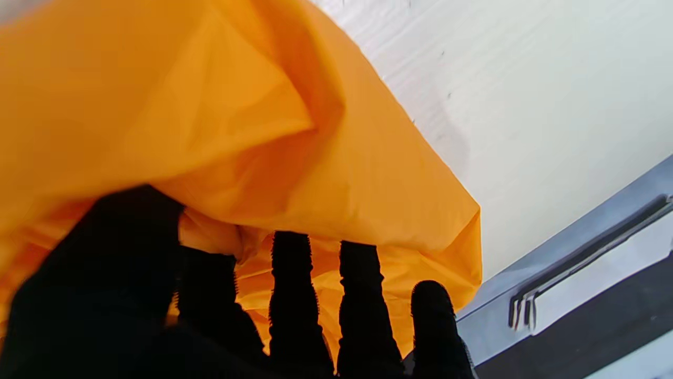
Prompt: Find the distance between the spot at pixel x=384, y=81 and the spot at pixel x=533, y=291. Measure in meters.
Response: 0.39 m

Prompt: How far from the spot at pixel x=518, y=275 is the spot at pixel x=593, y=262? Measure in meters.
Response: 0.09 m

Prompt: Distance of the spot at pixel x=614, y=282 relative to the spot at pixel x=613, y=311? Measure in meters.
Response: 0.03 m

Prompt: how far behind the spot at pixel x=384, y=81, depth-wise, is the spot at pixel x=592, y=290? Measure in meters.
Response: 0.21 m

Prompt: Compute the depth of the spot at pixel x=518, y=275 in camera coordinates. Measure in meters.
Response: 0.39 m

Prompt: Find the distance between the spot at pixel x=613, y=311 and the camera. Measure in meters.
Response: 0.34 m

Prompt: What depth does the camera see the spot at pixel x=533, y=291 at? Measure in meters.
Response: 0.38 m

Prompt: i need the depth for the spot at pixel x=593, y=262
Measure in meters.
Response: 0.36 m

